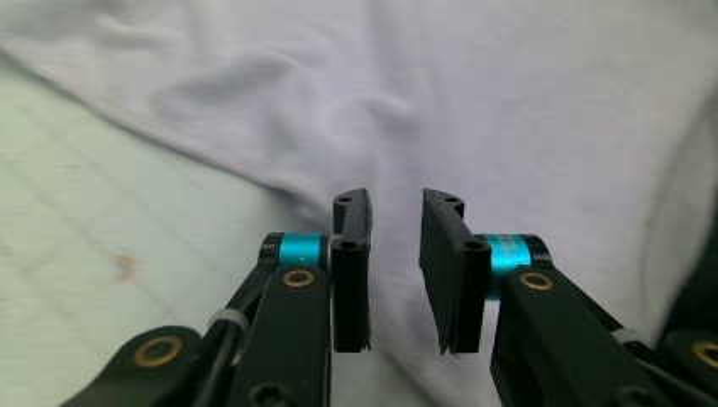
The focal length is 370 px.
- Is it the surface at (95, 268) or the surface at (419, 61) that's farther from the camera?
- the surface at (419, 61)
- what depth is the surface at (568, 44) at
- 21.5 centimetres
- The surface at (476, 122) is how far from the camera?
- 17.4 centimetres
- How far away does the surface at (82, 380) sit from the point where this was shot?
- 10.8 centimetres
